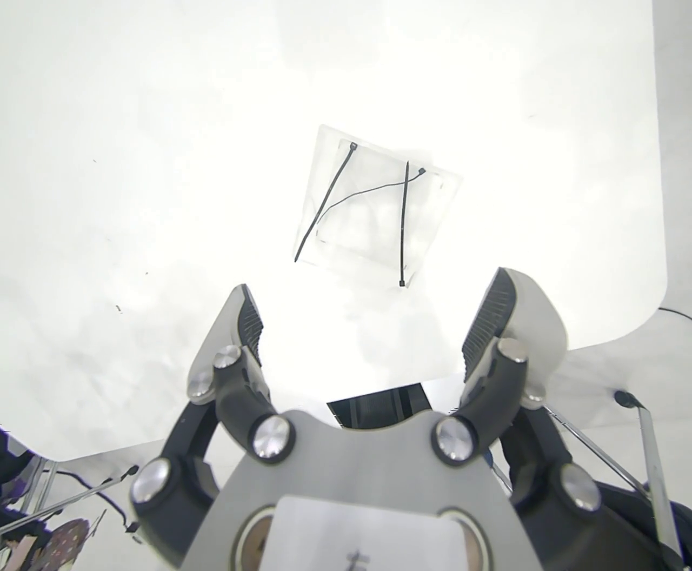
Verify: the smooth white desk at 163,163 has smaller depth from the camera than the spot at 155,344. True or false?
true
Between the spot at 270,342 and the spot at 237,133, what's closest to the camera?
The spot at 237,133 is in front.
Distance, the spot at 270,342 to the smooth white desk at 163,163, in cm?
Estimated: 19.9 centimetres.
For the spot at 152,365 and the spot at 352,355, how much farther from the camera is the first, in cm?
About 5.5 centimetres.
i need the depth for the spot at 332,13
[cm]
Approximately 15.3 centimetres.
10 centimetres — is the spot at 380,285 closer than that to the camera? True or false?
false
